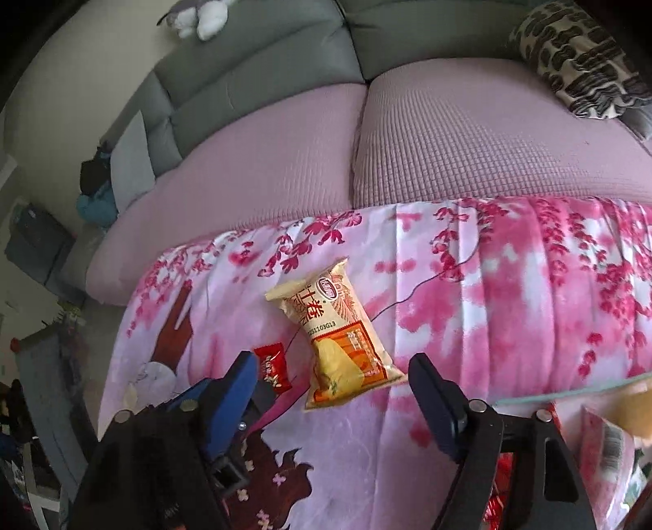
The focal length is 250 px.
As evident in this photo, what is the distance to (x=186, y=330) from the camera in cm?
23.5

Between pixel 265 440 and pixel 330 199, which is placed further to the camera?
pixel 330 199

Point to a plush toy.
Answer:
(199, 18)

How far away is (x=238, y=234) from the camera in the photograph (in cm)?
29.8

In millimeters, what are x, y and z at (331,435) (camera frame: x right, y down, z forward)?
(1, 98, 146)

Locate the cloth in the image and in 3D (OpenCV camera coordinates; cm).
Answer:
[509, 294], at (11.9, 0.4, 13.6)

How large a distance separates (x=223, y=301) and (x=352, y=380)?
0.160 meters

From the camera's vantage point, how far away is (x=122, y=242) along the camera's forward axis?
2.145 feet

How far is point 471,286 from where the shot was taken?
0.501 feet

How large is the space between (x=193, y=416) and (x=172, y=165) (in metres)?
1.131

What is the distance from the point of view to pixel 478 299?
14.7cm

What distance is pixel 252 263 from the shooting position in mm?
246

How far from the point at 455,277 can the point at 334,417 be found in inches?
5.00

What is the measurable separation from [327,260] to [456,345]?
123 mm

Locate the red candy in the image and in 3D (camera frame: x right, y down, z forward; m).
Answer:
[272,364], at (-0.042, 0.056, 0.174)

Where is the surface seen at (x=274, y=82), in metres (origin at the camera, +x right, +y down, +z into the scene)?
(-0.164, -0.603, 0.540)

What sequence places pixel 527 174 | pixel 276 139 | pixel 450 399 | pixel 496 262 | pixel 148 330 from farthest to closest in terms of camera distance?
pixel 276 139 → pixel 148 330 → pixel 527 174 → pixel 496 262 → pixel 450 399

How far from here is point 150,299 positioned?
311 mm

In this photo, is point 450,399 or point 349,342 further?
point 349,342

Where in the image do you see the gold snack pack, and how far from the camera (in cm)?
[340,338], 14.6 cm

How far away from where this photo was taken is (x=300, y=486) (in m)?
0.134
